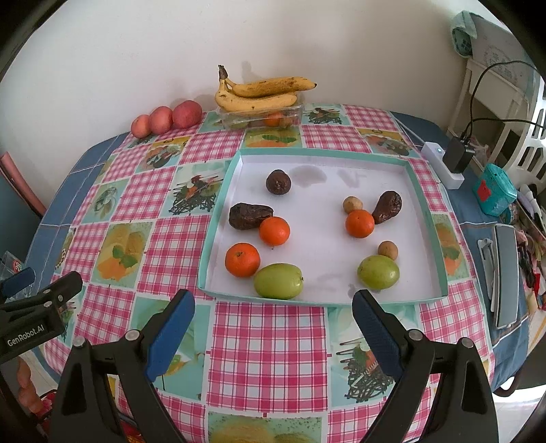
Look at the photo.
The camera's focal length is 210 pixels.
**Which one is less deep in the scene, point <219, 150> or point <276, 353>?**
That's point <276, 353>.

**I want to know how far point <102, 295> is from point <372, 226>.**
Looks like 394 mm.

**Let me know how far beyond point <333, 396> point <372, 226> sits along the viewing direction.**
About 74 mm further away.

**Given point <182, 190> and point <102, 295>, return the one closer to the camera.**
Going with point <102, 295>.

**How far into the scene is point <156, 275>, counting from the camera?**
The depth is 250 mm.

